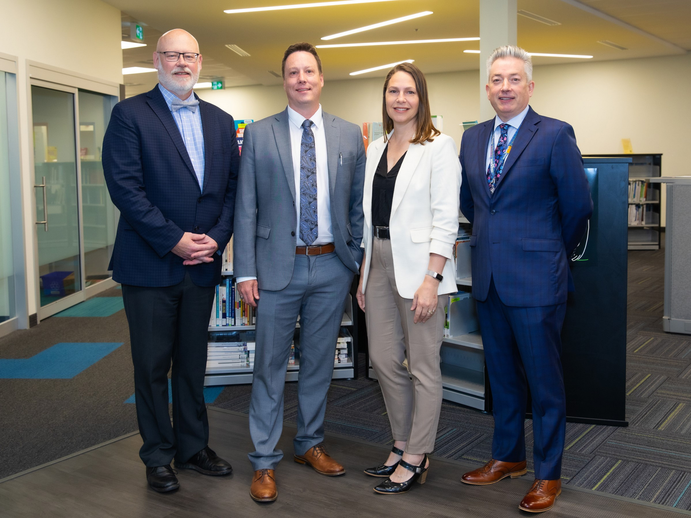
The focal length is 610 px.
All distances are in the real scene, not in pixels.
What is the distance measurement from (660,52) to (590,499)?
11.3 meters

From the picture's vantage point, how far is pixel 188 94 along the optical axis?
8.10 ft

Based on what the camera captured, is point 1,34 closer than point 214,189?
No

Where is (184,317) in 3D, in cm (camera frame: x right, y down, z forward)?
(-66, 24, 251)

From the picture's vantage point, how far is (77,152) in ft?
21.8

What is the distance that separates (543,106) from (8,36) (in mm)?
10429

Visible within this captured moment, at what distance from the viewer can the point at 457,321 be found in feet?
11.6

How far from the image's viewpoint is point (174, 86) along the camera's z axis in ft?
7.89

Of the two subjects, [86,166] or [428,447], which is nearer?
[428,447]

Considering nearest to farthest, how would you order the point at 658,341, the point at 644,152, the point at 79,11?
1. the point at 658,341
2. the point at 79,11
3. the point at 644,152

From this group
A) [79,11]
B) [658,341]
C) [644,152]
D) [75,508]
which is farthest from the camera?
[644,152]

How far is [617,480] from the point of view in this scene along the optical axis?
256 cm

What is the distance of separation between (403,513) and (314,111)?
1.59 meters

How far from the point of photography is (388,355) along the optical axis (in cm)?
245

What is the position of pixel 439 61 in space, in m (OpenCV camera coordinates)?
(1.90, -3.99, 12.27)

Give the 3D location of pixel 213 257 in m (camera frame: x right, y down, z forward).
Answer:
(-0.55, -0.01, 2.52)

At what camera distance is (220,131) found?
253 centimetres

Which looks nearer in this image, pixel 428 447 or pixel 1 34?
pixel 428 447

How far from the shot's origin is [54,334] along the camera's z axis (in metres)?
5.25

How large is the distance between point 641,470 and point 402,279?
1.41 metres

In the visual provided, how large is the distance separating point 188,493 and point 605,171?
94.6 inches

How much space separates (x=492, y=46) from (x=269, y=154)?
399 centimetres

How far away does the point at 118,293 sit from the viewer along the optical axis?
7051mm
